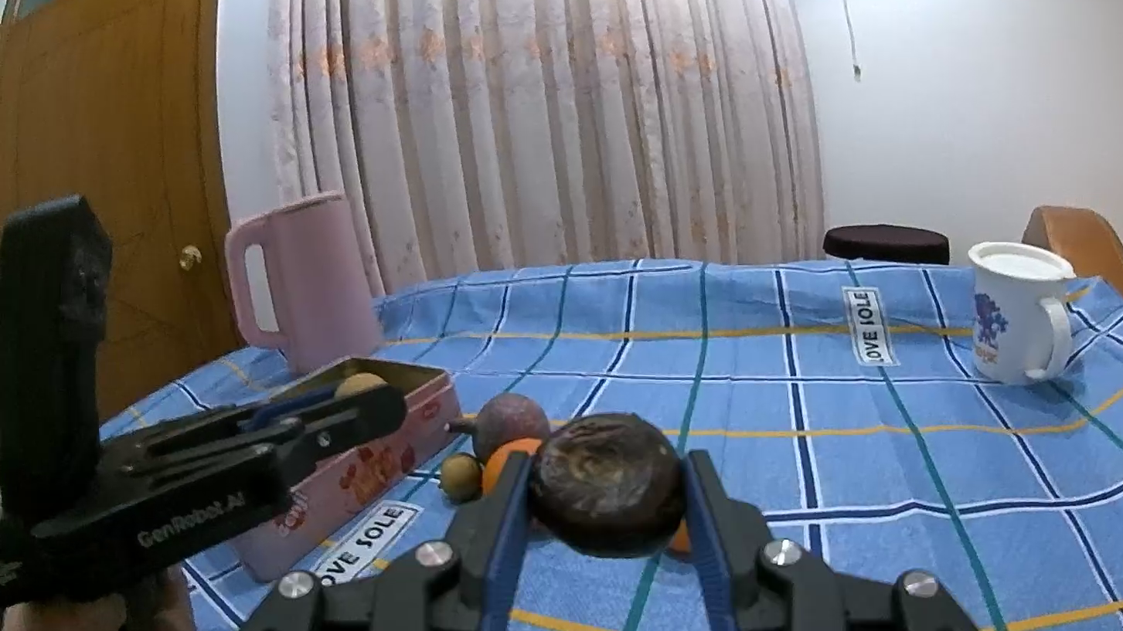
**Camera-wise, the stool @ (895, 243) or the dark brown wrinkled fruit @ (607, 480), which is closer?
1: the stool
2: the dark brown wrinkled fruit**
2

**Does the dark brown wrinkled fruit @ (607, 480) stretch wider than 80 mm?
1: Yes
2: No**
2

